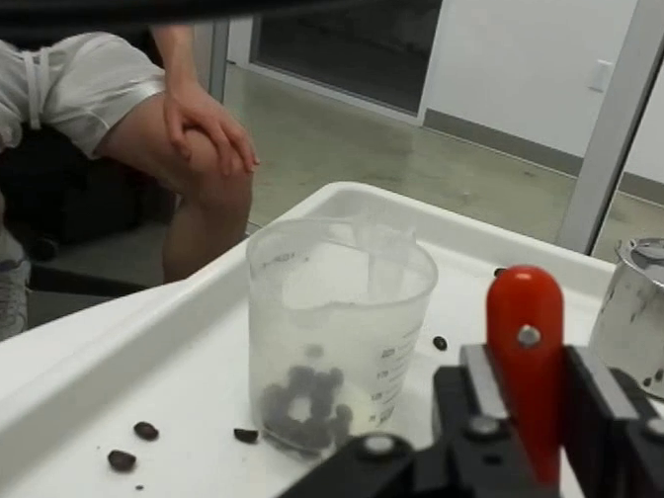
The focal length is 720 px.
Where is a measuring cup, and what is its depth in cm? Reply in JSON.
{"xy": [341, 274], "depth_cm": 35.2}
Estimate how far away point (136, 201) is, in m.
1.828
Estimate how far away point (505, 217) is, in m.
2.422
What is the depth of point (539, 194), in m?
2.683
